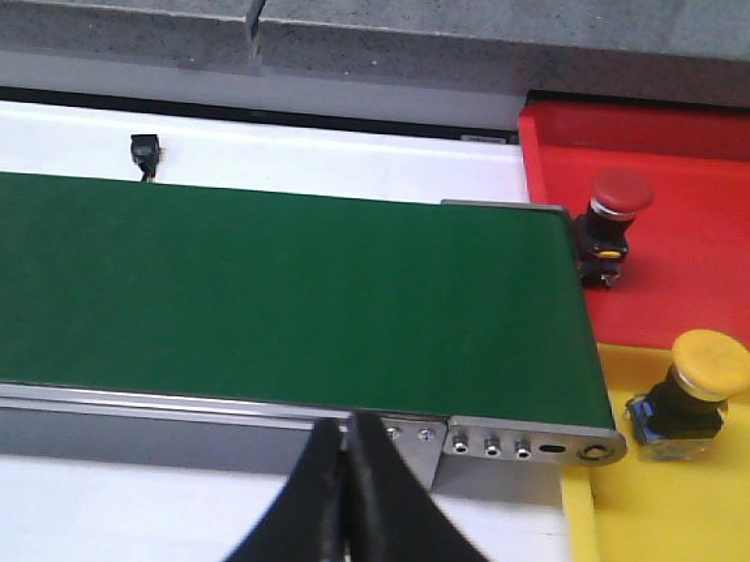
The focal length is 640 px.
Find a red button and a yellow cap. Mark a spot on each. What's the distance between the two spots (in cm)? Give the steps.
Red button: at (621, 189), depth: about 39.3 cm
Yellow cap: at (716, 368), depth: about 30.6 cm
Offset in the image plane: about 9.8 cm
Depth offset = 39.3 - 30.6 = 8.7 cm
Distance = sqrt(offset in the image plane^2 + depth offset^2) = sqrt(9.8^2 + 8.7^2) = 13.1 cm
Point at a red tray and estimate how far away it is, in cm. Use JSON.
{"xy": [693, 270], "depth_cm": 45.6}
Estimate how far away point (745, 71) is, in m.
0.475
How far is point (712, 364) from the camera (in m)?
0.308
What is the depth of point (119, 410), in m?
0.303
